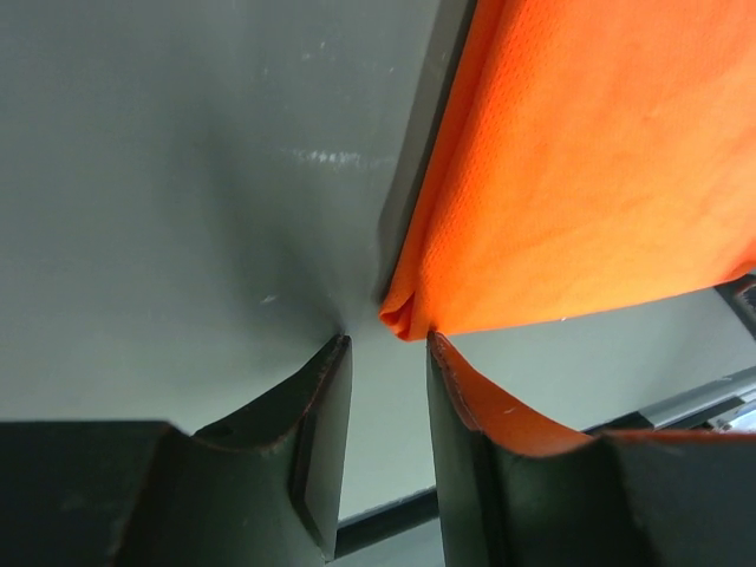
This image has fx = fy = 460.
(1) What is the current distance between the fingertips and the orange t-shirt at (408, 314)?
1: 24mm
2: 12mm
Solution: 2
